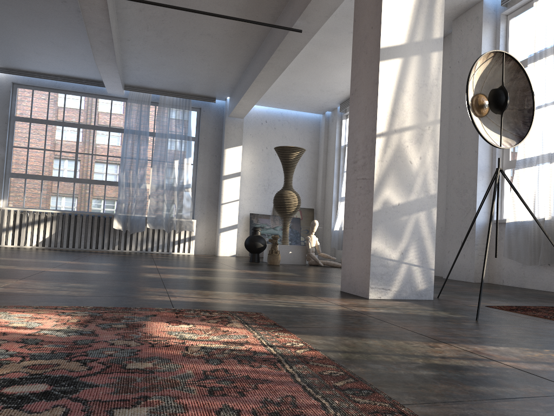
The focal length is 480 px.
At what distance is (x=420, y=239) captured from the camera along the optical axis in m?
3.93

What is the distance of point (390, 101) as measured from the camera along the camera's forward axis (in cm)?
389

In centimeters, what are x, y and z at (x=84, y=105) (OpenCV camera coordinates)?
(-507, -269, 1142)

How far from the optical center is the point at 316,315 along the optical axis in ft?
8.95

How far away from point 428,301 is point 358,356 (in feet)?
7.21

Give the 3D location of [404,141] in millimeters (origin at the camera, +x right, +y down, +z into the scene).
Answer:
(878, -627, 3916)

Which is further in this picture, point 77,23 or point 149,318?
point 77,23

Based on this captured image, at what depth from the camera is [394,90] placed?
154 inches

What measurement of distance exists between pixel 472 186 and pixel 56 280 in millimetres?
5313

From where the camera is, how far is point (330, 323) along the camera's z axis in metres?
2.49

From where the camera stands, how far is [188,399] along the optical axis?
1.16 m

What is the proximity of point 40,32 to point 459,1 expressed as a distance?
23.6 ft

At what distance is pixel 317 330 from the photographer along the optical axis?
2.25m

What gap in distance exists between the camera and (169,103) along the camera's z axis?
11877mm

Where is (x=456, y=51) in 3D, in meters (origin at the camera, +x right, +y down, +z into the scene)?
(2.42, -2.53, 7.26)

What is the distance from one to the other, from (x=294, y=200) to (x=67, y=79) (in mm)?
6163

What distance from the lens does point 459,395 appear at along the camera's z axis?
1351 millimetres

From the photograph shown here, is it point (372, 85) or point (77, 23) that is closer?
point (372, 85)

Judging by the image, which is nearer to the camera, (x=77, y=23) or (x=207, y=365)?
(x=207, y=365)

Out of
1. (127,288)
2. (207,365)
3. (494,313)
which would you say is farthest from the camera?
(127,288)

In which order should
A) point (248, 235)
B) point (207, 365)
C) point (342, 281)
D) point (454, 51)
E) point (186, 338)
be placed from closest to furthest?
point (207, 365) < point (186, 338) < point (342, 281) < point (454, 51) < point (248, 235)

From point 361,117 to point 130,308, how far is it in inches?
101

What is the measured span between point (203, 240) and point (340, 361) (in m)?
10.8
